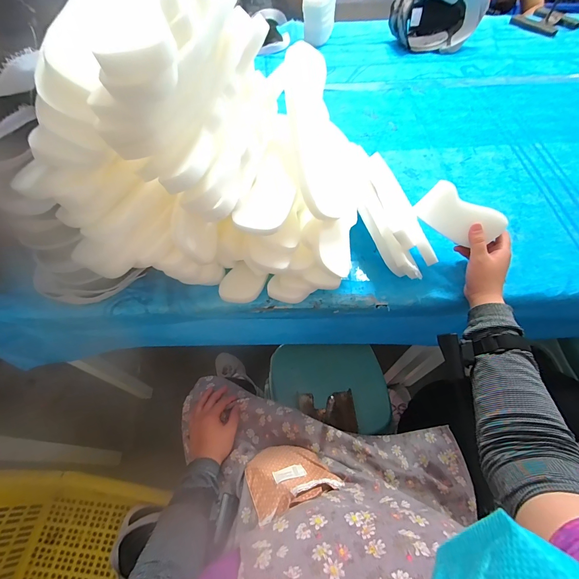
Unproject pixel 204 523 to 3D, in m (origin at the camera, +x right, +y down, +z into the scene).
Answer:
(-0.130, 0.357, 0.464)

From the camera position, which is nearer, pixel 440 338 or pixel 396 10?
pixel 440 338

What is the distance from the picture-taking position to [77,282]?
1.702 ft

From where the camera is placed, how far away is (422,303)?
541 mm

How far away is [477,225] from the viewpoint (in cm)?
48.5

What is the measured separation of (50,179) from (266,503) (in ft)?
1.760

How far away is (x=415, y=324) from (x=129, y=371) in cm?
106.2

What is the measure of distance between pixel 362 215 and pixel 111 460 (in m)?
1.201

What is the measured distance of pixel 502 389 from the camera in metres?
0.405

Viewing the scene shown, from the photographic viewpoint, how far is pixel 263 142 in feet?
1.464

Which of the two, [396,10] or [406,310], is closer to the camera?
[406,310]

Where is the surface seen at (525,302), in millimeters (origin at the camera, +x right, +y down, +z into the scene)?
(423, 23, 546)

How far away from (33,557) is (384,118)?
167.3cm

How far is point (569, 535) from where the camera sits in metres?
0.260

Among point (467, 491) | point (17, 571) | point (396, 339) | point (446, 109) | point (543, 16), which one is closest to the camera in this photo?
point (467, 491)

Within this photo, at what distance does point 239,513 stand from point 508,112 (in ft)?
3.664

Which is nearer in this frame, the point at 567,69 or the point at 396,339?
the point at 396,339

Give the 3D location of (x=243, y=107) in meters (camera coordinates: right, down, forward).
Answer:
(-0.059, -0.231, 0.387)

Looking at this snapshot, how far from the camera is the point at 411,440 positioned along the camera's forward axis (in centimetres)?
61.4

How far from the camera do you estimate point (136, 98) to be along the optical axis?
0.866 feet

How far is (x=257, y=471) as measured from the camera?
53.7cm

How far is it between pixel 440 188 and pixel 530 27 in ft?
3.743

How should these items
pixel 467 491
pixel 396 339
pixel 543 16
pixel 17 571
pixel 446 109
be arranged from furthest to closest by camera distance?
pixel 543 16
pixel 17 571
pixel 446 109
pixel 396 339
pixel 467 491
